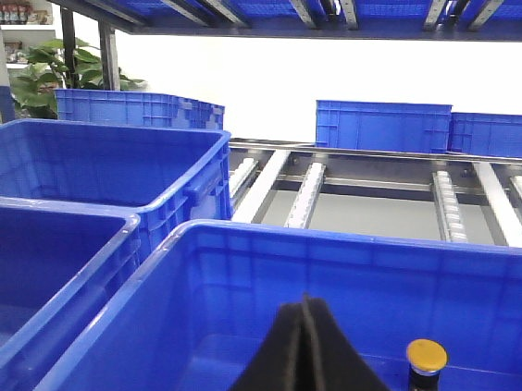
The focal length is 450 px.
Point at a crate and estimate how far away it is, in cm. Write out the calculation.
Location: (350, 125)
Opposite edges: (317, 124), (448, 129)
Apparent size = √((448 − 317)² + (129 − 124)²) = 131 px
True size ≈ 41.2 cm
Distance = focal length × true size / apparent size = 450 × 41.2 / 131 = 141.5 cm
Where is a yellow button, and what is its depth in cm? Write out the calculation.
Location: (427, 355)
Opposite edges: (407, 354), (447, 354)
Apparent size = 447 − 407 = 40 px
True size ≈ 3.8 cm
Distance = focal length × true size / apparent size = 450 × 3.8 / 40 = 42.8 cm
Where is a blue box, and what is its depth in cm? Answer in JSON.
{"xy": [165, 175], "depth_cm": 86.0}
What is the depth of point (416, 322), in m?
0.51
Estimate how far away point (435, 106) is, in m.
1.42
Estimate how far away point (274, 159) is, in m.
1.12
